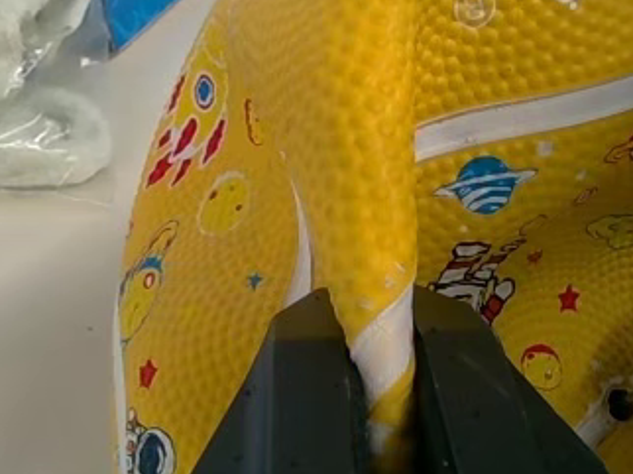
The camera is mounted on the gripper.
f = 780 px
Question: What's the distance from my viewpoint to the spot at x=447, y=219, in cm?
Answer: Roughly 11.8 cm

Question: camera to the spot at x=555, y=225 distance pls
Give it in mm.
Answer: Roughly 138 mm

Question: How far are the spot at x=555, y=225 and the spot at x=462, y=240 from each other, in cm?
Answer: Roughly 2.4 cm

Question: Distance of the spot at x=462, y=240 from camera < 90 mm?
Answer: No

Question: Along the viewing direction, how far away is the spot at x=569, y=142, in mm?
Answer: Roughly 120 mm

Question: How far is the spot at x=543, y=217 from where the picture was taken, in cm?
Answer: Roughly 13.2 cm

